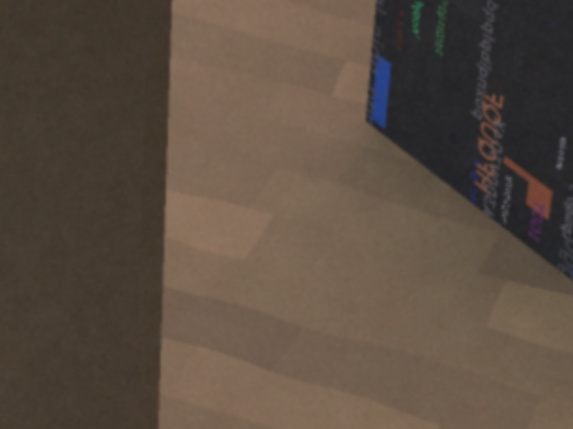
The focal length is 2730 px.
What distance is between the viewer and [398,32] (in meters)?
0.793

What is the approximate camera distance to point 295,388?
28.83 inches

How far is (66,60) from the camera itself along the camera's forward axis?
15.52 inches

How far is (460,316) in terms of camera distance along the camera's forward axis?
2.490 ft
